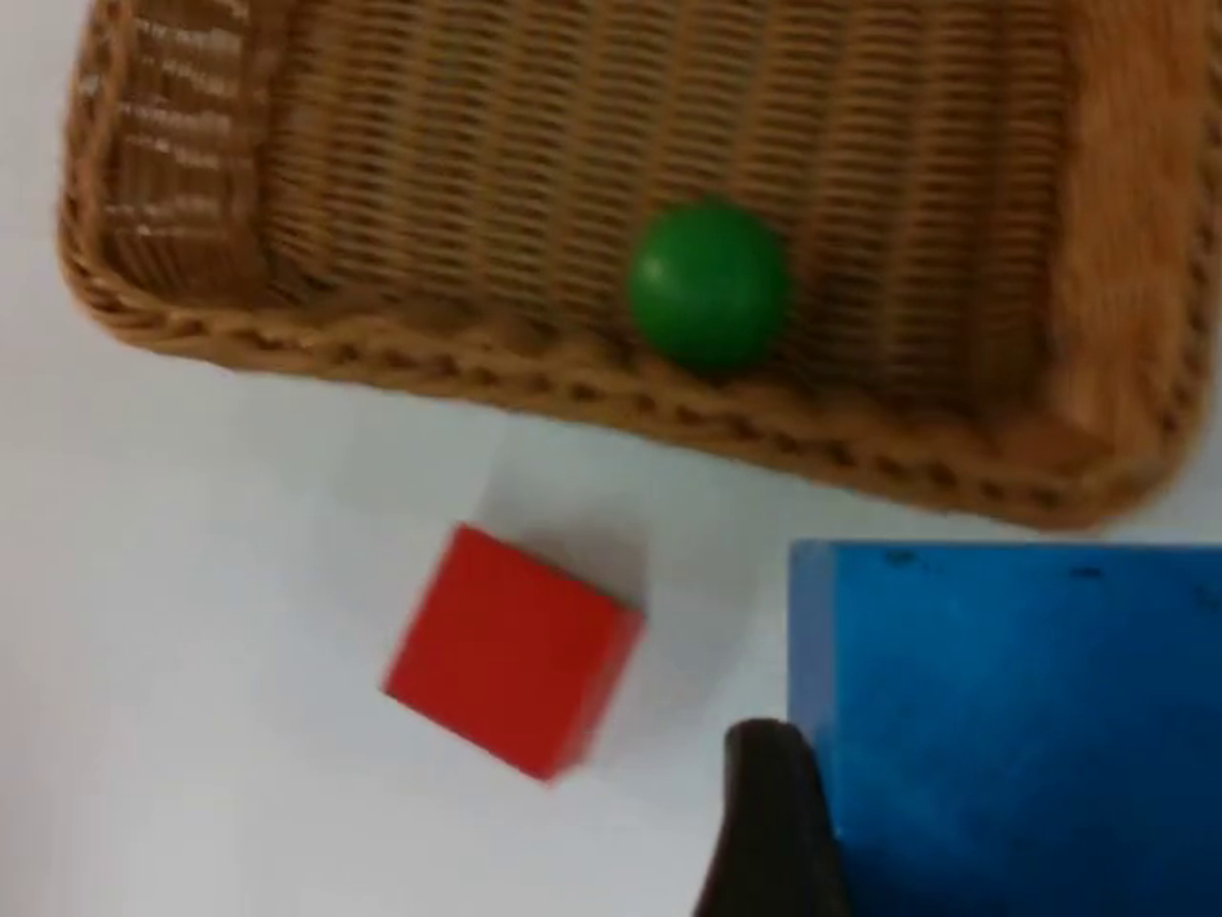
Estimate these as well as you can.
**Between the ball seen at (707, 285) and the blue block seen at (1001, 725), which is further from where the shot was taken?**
The ball

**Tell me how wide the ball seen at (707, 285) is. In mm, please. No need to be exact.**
42mm

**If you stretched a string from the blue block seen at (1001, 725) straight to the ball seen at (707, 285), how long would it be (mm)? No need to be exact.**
209mm

